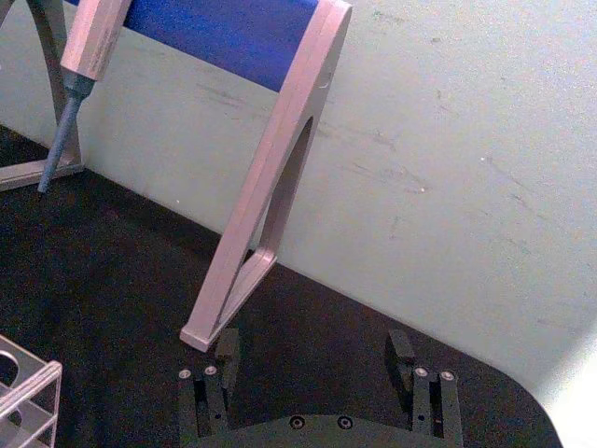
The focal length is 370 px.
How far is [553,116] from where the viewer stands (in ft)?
1.093

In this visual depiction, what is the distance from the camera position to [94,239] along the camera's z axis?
36.9cm

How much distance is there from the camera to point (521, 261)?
1.248 feet

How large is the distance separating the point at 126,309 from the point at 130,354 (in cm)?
4.6

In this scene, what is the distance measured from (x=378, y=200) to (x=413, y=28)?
16.8cm

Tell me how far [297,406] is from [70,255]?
245 millimetres

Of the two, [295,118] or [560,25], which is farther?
[560,25]

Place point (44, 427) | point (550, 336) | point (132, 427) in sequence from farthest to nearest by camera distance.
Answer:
point (550, 336) → point (132, 427) → point (44, 427)

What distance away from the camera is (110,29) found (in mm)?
263

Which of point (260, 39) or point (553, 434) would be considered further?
point (553, 434)

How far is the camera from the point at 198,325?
0.296 m

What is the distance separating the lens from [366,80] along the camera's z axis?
1.195ft

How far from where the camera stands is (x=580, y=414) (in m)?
0.418

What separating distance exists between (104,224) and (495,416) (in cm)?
44.3

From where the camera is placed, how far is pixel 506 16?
1.045 feet

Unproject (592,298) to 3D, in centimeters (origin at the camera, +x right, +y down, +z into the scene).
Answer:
(30.5, 7.6, 37.5)

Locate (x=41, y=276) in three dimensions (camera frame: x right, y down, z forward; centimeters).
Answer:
(-21.4, 4.4, 30.6)
